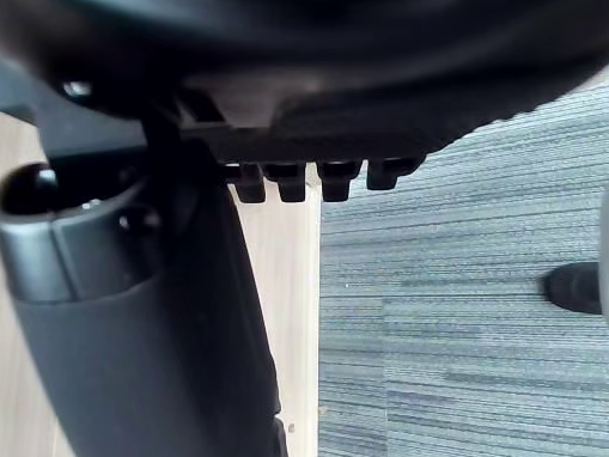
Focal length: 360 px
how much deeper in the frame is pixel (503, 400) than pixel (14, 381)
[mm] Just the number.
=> 260
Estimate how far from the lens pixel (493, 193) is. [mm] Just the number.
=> 560
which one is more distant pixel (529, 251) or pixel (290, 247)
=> pixel (290, 247)
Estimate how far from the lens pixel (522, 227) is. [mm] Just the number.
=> 534
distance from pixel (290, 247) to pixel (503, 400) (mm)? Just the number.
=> 385
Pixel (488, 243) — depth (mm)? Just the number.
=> 548
